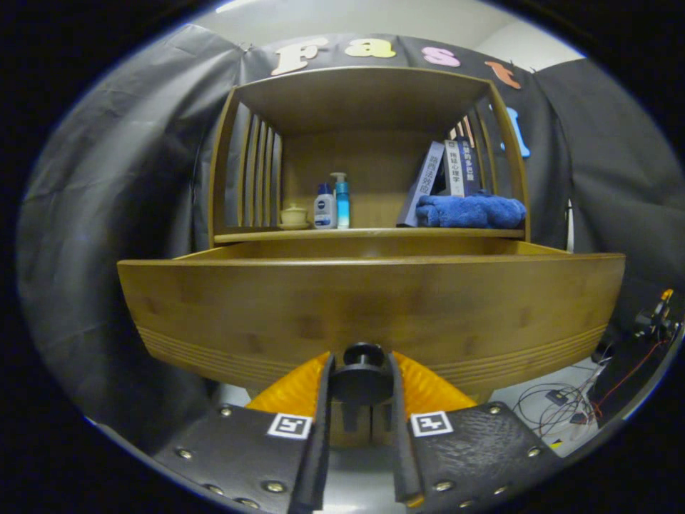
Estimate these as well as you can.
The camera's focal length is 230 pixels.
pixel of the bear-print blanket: not in this picture
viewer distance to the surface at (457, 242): 32.5 cm
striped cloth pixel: not in the image
